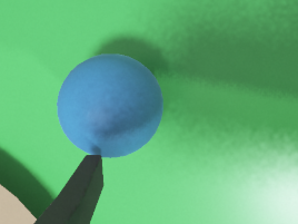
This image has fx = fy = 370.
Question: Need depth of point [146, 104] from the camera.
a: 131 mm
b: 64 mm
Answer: a

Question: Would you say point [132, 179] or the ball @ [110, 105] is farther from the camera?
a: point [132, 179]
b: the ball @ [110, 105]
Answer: a

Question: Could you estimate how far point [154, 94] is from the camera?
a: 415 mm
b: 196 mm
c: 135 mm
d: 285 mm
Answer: c

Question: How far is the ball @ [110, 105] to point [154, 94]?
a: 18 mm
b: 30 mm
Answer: a

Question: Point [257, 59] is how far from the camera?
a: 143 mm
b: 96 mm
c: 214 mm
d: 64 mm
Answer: a

